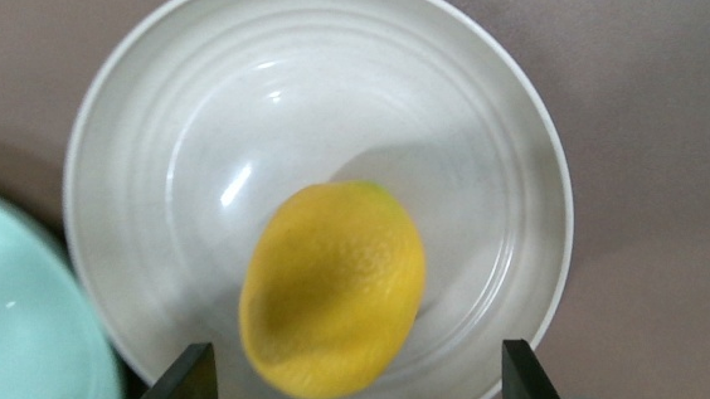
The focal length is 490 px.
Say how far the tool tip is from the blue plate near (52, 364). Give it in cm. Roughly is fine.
~17 cm.
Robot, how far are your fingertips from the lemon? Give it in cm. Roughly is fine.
~3 cm.
